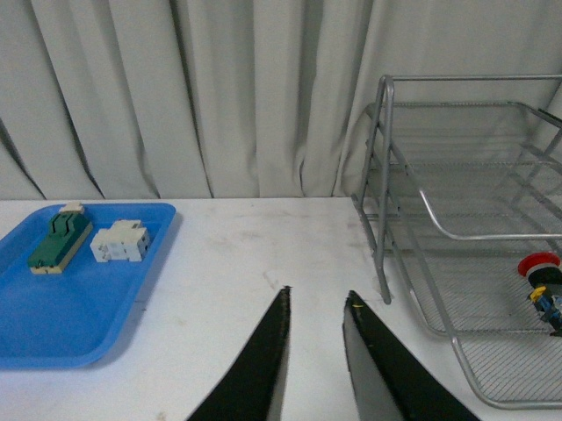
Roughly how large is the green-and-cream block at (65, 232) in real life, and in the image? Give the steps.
Actual size ~ 12.4 cm
Opposite edges: (38, 273), (82, 208)
Size in the image = sqrt((82 - 38)**2 + (273 - 208)**2) = 78 px
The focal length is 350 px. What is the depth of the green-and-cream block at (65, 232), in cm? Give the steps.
Depth = focal length * actual size / size in the image = 350 * 12.4 / 78 = 55.6 cm
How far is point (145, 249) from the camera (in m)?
0.557
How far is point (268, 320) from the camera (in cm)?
8.3
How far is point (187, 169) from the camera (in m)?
0.648
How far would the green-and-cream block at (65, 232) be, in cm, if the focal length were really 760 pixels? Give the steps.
Depth = focal length * actual size / size in the image = 760 * 12.4 / 78 = 120.8 cm
